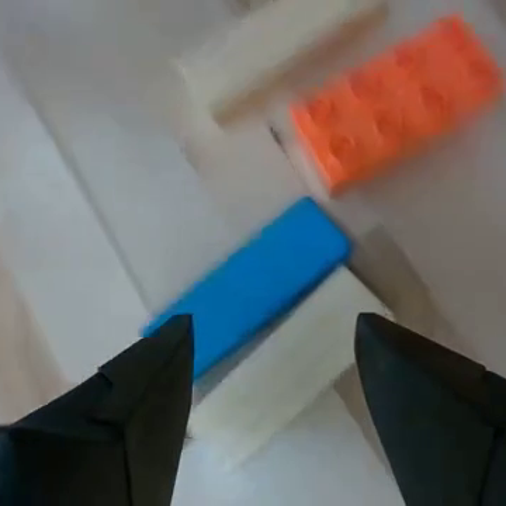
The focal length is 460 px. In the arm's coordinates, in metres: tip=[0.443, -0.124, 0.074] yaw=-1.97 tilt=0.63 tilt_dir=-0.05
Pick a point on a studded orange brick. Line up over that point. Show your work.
Studded orange brick: pixel (395, 100)
Where the gripper would land: (295, 345)
Error right in the picture ≈ 0.037 m
Error up in the picture ≈ 0.077 m
Picture right, in the arm's axes = (cos(yaw), sin(yaw)) = (cos(-1.97), sin(-1.97)) = (-0.389, -0.921)
Picture up, in the arm's axes = (-sin(yaw), cos(yaw)) = (0.921, -0.389)
Move = error right * picture right + error up * picture up = 0.037 * (-0.389, -0.921) + 0.077 * (0.921, -0.389) = (0.057, -0.064) m
Target = tip + move = (0.443, -0.124) + (0.057, -0.064) = (0.500, -0.188) m
Length of the move = sqrt(0.057^2 + (-0.064)^2) = 0.086 m
Already lined up (within 0.02 m)? 0.086 >= 0.02, so no
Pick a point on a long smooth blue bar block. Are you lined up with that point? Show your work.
Long smooth blue bar block: pixel (250, 286)
Where the gripper would land: (295, 345)
Error right in the picture ≈ -0.014 m
Error up in the picture ≈ 0.020 m
Picture right, in the arm's axes = (cos(yaw), sin(yaw)) = (cos(-1.97), sin(-1.97)) = (-0.389, -0.921)
Picture up, in the arm's axes = (-sin(yaw), cos(yaw)) = (0.921, -0.389)
Move = error right * picture right + error up * picture up = -0.014 * (-0.389, -0.921) + 0.020 * (0.921, -0.389) = (0.024, 0.005) m
Target = tip + move = (0.443, -0.124) + (0.024, 0.005) = (0.467, -0.119) m
Length of the move = sqrt(0.024^2 + 0.005^2) = 0.025 m
Lined up (within 0.02 m)? 0.025 >= 0.02, so no
